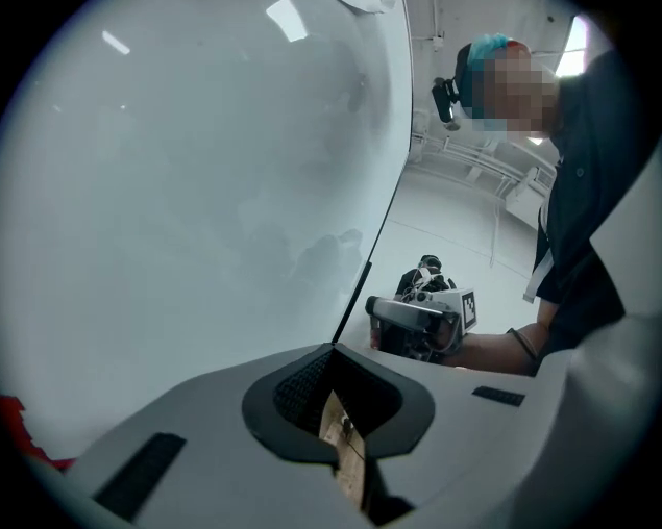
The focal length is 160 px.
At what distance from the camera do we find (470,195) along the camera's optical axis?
1.73 metres

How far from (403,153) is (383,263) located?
154.1cm

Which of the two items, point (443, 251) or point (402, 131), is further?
point (443, 251)

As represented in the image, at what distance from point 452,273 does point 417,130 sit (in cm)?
180.0

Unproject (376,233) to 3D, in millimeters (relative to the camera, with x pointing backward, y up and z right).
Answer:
(-517, 104, 155)

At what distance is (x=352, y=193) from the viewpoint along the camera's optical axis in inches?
9.28

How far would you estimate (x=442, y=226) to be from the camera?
1.80 metres

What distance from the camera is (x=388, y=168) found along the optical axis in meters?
0.37

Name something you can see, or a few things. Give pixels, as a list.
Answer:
- whiteboard (184, 206)

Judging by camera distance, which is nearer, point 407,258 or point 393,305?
point 393,305

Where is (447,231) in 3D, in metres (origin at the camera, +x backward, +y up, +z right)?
(-1.765, 0.432, 1.524)

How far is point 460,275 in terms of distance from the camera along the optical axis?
1633 mm

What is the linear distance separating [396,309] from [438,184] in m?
2.58

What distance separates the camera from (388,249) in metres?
1.95

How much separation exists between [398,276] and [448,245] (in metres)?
0.79

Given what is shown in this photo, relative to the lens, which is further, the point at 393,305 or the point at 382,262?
the point at 382,262

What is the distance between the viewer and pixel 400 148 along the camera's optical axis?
42.8 centimetres

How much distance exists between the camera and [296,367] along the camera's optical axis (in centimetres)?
7.4
